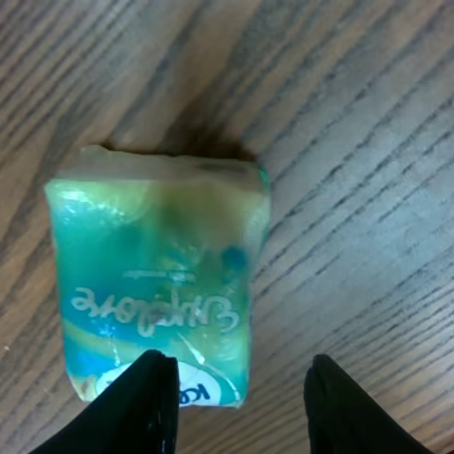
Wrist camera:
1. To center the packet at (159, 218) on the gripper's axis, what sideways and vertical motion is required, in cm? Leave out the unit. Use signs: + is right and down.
(-1.7, -3.2)
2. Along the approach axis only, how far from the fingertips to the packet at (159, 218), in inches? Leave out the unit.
0.6
